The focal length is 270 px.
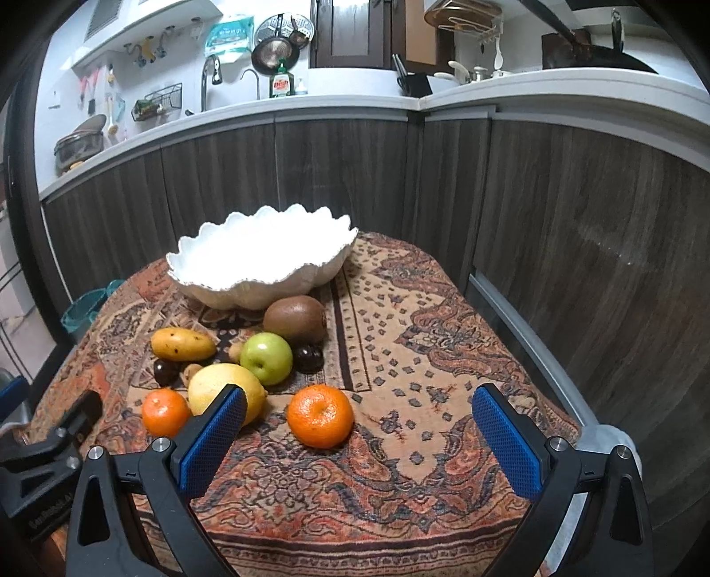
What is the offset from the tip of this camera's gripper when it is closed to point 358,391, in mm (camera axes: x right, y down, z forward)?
(-2, 37, 101)

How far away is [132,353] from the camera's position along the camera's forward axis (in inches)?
9.53

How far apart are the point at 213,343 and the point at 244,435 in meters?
0.11

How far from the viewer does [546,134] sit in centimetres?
25.7

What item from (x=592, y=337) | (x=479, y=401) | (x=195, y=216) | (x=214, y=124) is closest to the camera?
(x=479, y=401)

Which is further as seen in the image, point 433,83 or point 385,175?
point 433,83

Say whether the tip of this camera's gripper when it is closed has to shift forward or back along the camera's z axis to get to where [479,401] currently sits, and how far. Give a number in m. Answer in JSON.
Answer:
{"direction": "back", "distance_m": 0.029}

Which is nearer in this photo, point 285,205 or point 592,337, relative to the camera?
point 592,337

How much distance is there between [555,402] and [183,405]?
443 mm

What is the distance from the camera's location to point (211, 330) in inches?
11.59

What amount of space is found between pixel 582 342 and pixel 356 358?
286mm

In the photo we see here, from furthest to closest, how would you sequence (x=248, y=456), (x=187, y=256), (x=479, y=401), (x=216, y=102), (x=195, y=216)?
(x=216, y=102) → (x=195, y=216) → (x=187, y=256) → (x=248, y=456) → (x=479, y=401)

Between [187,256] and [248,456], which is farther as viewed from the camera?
[187,256]

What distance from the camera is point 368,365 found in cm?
25.5

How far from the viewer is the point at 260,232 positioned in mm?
474

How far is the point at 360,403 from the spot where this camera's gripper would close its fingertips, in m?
0.10

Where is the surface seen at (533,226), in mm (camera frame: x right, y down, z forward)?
(259, -118, 336)

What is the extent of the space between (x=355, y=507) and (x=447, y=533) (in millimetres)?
64

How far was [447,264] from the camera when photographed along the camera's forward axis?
65.6cm

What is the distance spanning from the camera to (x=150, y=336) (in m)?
0.27

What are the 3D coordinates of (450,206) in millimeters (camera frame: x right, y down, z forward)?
(217, -237, 601)

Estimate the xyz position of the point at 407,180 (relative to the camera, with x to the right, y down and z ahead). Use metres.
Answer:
(0.151, -0.396, 0.794)

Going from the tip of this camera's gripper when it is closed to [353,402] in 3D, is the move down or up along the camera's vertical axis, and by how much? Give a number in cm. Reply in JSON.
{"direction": "down", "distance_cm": 4.5}

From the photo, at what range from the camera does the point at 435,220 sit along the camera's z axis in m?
0.70

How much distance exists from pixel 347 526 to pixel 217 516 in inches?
3.53

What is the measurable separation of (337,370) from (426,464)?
11.9 centimetres

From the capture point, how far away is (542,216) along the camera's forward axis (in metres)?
0.31
